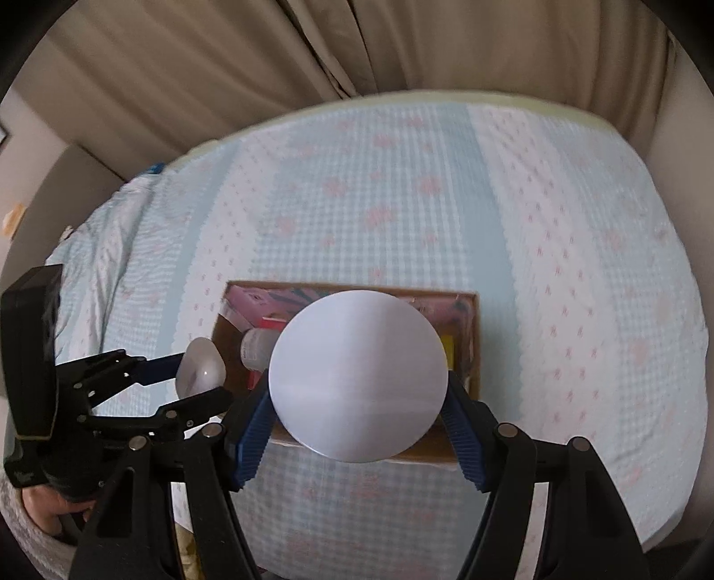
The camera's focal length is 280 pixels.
Question: What's the camera's distance to point (507, 258)? [millimeters]
Answer: about 342 millimeters

Question: For this image, determine the depth of point (508, 337). [millimeters]
Answer: about 310 millimeters

Question: How much more distant from the viewpoint is point (232, 243) than point (400, 267)? [millimeters]
Answer: about 98 millimeters

Question: Point (202, 253) vs point (182, 369): is the first one farther from the camera?
Answer: yep

Question: Give the depth of point (315, 361) relative to the camera. [millimeters]
Answer: about 89 millimeters

Question: What distance is there between point (232, 243) and point (202, 253)? [millimeters]
Answer: about 81 millimeters

